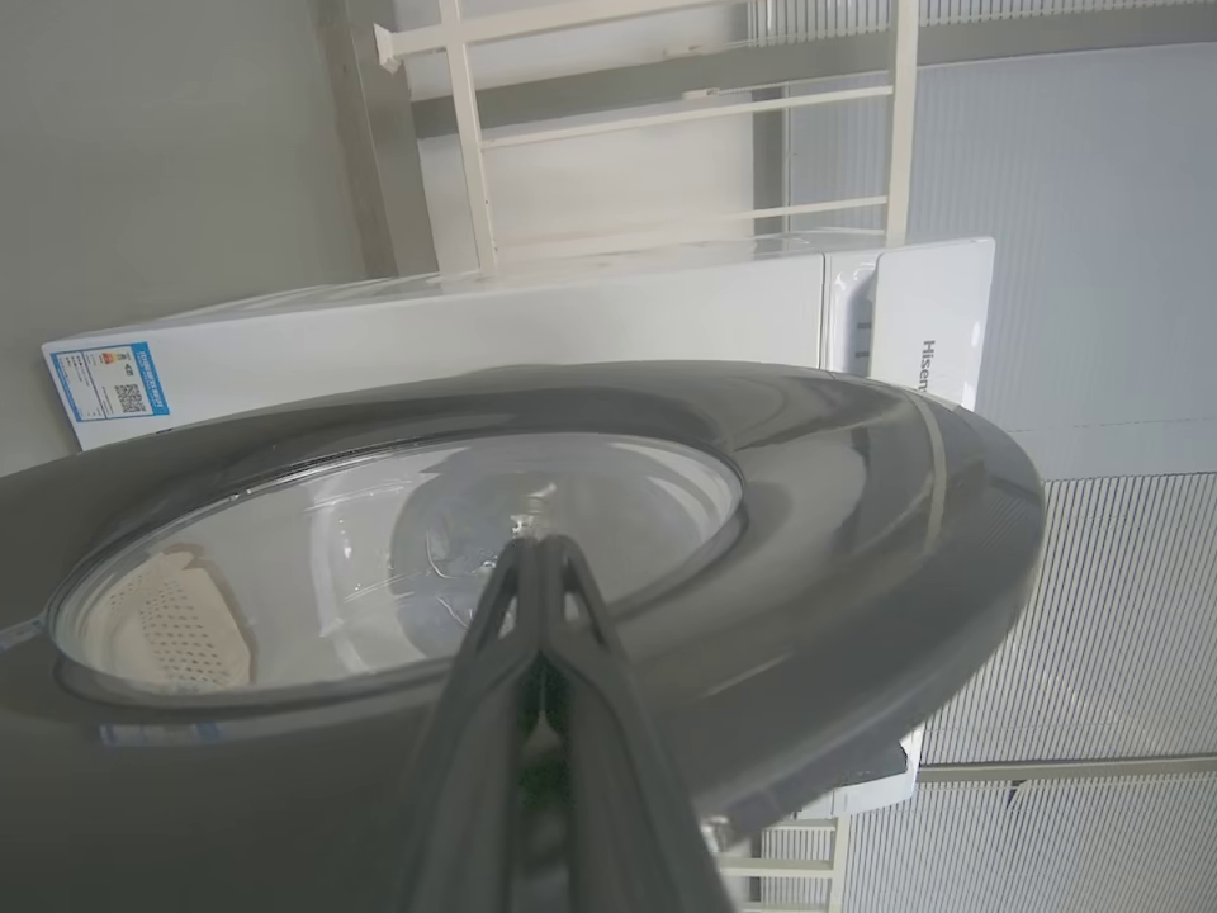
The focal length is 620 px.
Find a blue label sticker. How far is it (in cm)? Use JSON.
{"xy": [109, 384], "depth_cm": 56.5}
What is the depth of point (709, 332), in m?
0.453
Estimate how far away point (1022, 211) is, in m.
0.994
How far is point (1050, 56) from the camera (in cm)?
90.0
